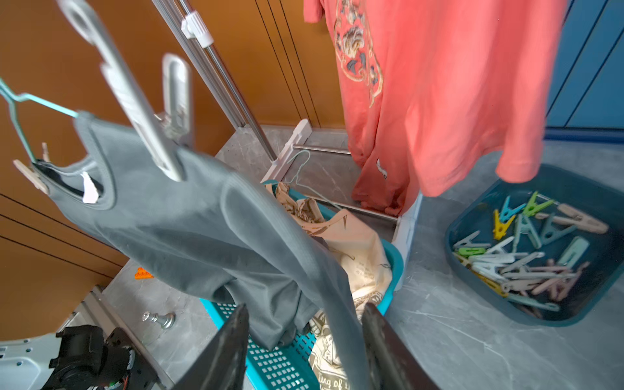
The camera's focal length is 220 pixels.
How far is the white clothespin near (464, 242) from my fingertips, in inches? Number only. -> 16.4
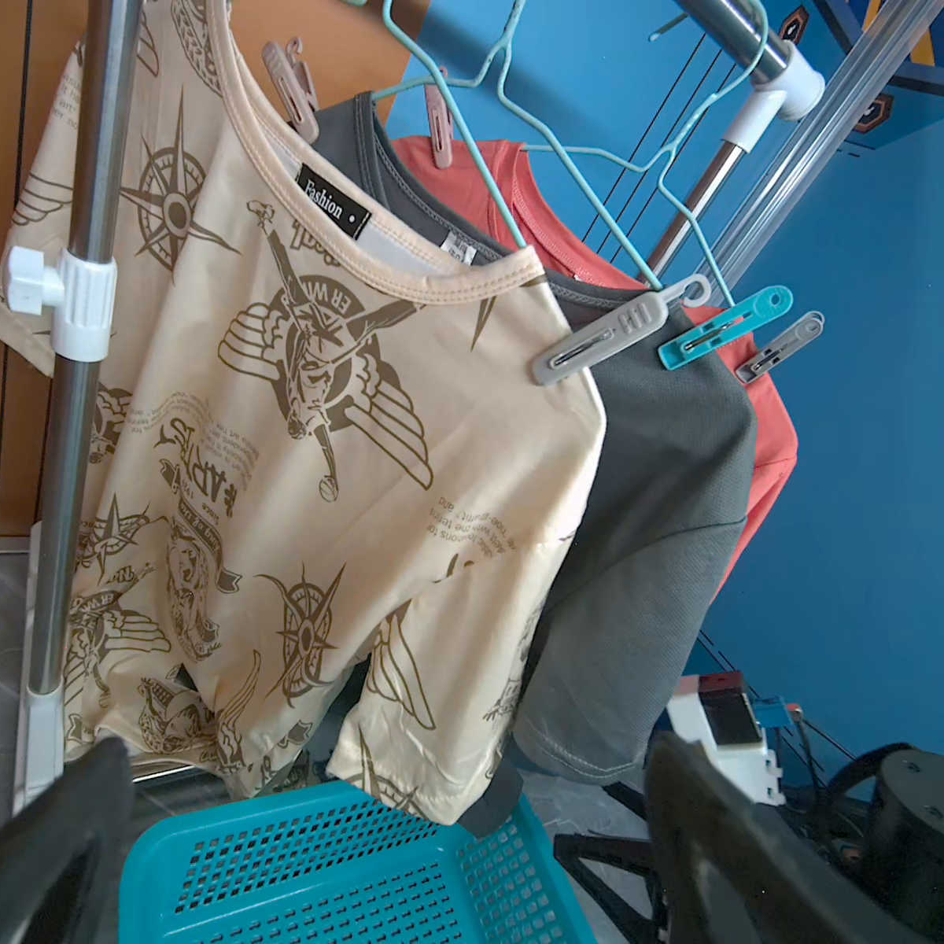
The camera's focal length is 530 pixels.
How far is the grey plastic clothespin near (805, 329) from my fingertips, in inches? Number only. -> 15.3
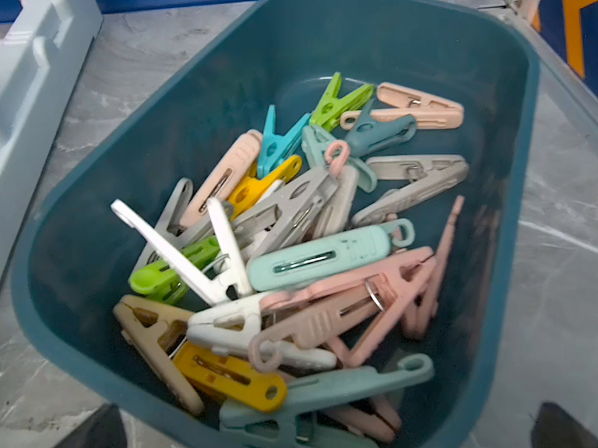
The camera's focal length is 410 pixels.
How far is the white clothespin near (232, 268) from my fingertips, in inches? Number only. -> 3.9
